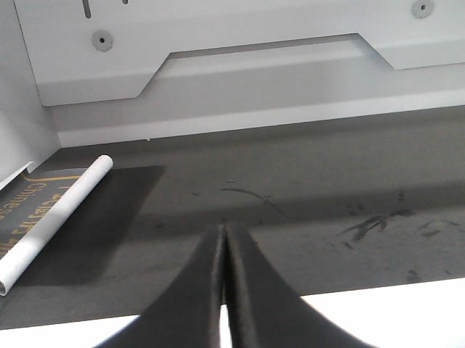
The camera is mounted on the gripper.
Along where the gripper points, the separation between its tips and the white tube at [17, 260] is 11.3 inches.
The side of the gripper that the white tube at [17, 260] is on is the left.
